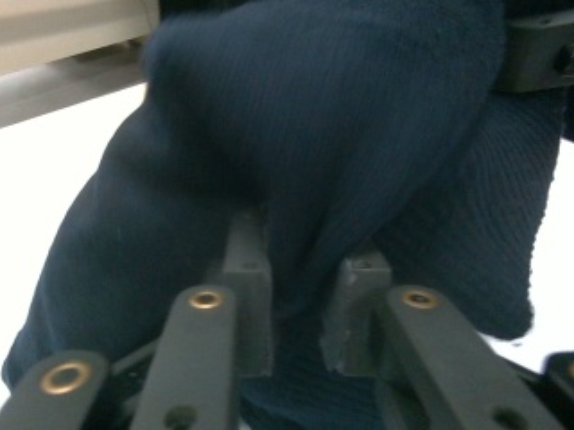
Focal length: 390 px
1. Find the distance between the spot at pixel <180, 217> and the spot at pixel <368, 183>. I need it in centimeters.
About 4.8 cm apart.
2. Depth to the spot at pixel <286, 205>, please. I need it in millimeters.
88 mm, roughly.
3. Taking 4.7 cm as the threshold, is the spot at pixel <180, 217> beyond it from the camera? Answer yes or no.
yes
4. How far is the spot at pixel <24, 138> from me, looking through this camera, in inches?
It's 13.5 in away.
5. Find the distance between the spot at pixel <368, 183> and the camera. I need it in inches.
The depth is 3.6 in.
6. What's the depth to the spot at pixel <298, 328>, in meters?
0.097 m or so.
